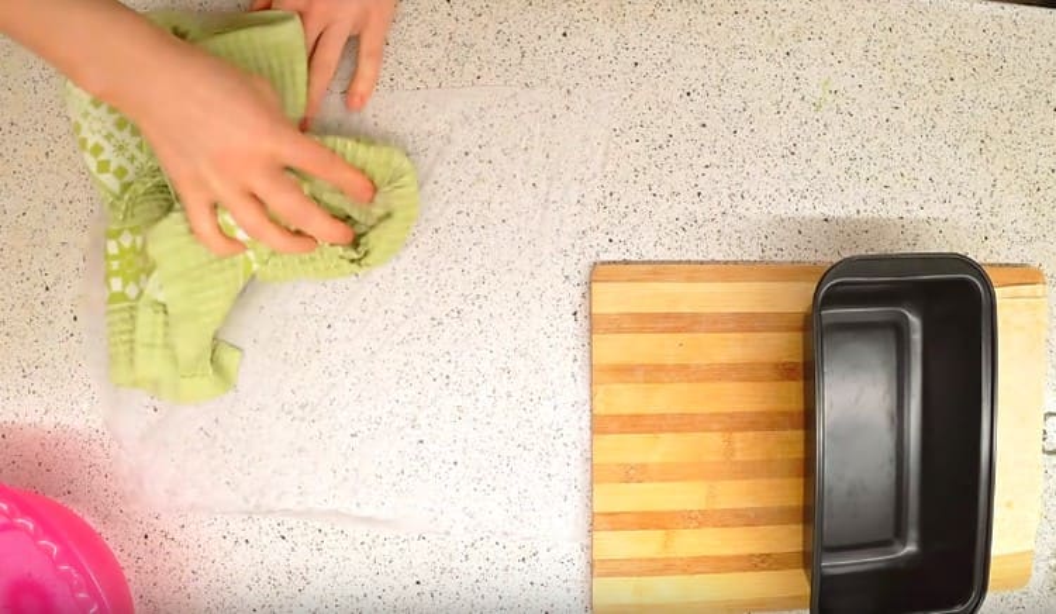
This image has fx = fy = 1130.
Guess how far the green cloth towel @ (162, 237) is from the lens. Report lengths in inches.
30.0

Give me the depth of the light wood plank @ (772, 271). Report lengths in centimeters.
82.5

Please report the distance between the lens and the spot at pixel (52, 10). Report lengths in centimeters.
67.3

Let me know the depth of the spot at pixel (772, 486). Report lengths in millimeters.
834

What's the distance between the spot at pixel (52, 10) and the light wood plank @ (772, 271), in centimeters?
51.0

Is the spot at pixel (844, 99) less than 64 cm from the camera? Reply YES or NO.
NO

